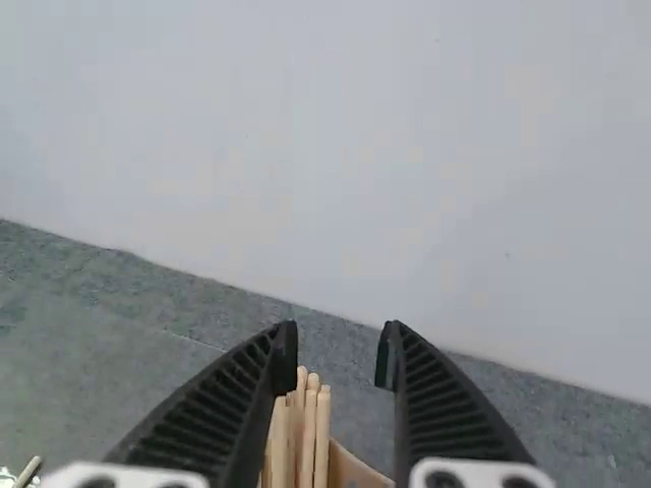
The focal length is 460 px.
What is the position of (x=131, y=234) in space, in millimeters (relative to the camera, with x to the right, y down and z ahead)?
(-240, -12, 542)

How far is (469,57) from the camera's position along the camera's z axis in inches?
13.99

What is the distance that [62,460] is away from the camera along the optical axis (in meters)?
0.34

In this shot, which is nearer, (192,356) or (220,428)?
(220,428)

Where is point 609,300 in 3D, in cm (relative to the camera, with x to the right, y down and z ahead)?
(25.9, 5.3, 43.6)

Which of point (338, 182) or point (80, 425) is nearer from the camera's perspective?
point (80, 425)

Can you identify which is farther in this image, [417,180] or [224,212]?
[224,212]

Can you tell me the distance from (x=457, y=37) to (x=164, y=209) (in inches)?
13.62

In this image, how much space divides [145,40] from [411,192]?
27.6 cm

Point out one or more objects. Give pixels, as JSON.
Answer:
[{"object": "chopstick tops", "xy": [302, 427]}]

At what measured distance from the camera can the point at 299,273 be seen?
51.2 cm

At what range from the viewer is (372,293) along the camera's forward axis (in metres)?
0.50

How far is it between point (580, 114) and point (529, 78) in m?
0.05

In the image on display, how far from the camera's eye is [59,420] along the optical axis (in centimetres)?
35.8

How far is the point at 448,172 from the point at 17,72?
1.440 feet

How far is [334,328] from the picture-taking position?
47.7 cm

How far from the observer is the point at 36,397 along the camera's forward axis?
0.37 metres

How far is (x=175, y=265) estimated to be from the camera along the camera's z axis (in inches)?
21.66
